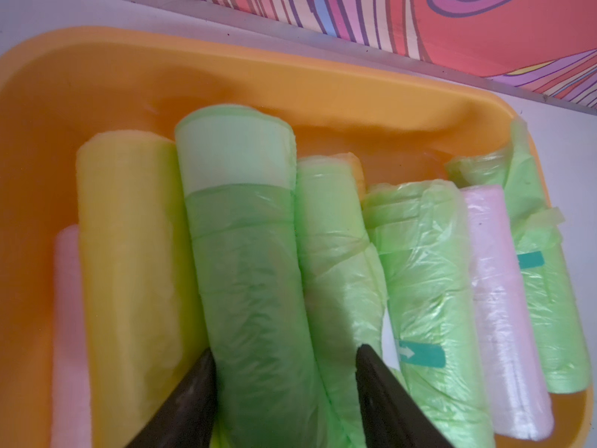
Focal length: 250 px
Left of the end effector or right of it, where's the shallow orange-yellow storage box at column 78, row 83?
Left.
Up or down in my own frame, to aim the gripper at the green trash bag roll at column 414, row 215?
Up.
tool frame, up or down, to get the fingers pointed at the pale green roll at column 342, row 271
Up.
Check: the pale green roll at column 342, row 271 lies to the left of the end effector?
No.
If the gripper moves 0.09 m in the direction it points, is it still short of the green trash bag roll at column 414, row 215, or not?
No.
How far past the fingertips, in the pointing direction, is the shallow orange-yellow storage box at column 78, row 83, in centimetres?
7.4 cm.
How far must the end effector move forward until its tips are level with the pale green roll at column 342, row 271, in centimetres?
2.3 cm.
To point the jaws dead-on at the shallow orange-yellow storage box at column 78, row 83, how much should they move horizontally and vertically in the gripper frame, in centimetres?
Left: 10.0 cm and up: 8.9 cm.
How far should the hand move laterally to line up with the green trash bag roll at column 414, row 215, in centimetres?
Right: 6.5 cm.
